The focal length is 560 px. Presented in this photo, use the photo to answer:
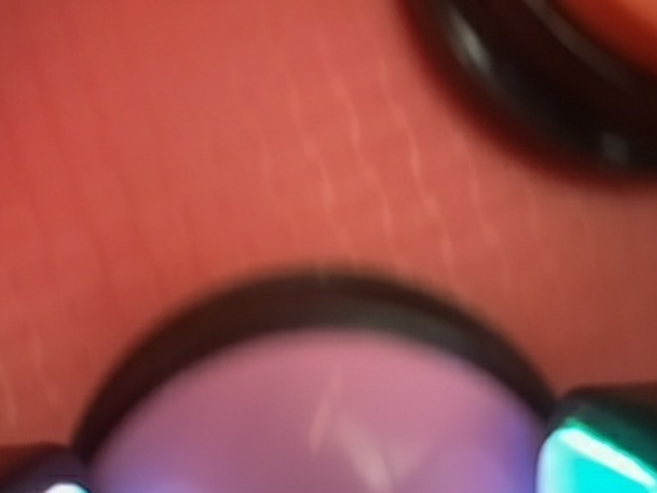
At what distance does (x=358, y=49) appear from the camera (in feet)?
0.305

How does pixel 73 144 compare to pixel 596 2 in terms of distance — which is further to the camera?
pixel 73 144

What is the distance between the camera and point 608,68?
7.3 centimetres

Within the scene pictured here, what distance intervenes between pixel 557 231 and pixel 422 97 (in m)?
0.032

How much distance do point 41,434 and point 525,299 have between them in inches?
3.25

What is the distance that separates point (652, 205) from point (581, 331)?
0.082ft

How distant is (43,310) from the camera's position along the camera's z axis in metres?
0.088

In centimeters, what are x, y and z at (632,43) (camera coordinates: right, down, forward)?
(3.7, -2.5, 6.8)

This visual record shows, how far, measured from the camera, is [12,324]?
0.087 meters

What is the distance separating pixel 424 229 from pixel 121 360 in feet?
0.175

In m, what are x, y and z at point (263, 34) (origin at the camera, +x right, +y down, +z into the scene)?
(-0.011, -0.034, 0.092)

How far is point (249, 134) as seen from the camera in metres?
0.091

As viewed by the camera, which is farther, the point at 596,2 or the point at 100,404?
the point at 100,404

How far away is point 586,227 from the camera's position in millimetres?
94

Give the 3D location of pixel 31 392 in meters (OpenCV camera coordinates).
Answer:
(-0.048, 0.023, 0.087)

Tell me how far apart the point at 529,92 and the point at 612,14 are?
0.69 inches

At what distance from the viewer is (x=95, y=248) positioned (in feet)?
0.291

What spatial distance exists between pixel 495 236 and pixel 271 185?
38 mm

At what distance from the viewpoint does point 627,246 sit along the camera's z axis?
0.094 meters

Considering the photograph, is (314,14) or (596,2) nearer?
(596,2)

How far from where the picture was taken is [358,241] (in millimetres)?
91
